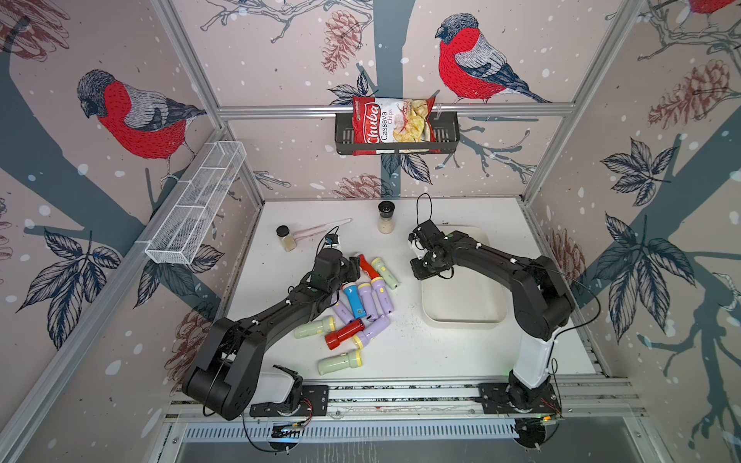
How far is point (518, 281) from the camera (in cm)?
49.5
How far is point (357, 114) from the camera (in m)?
0.888
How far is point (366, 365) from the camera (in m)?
0.807
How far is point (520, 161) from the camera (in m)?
1.133
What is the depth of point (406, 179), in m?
1.208
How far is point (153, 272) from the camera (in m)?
0.705
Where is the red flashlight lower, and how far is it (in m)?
(333, 340), 0.817 m
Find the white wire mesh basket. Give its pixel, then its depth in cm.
(202, 189), 83.6 cm
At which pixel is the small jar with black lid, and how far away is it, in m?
(288, 241), 1.019 m
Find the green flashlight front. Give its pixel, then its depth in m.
(353, 358), 0.781 m
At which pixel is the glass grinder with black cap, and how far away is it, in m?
(386, 224), 1.084 m
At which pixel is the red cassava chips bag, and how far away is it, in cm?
(375, 119), 88.4 cm
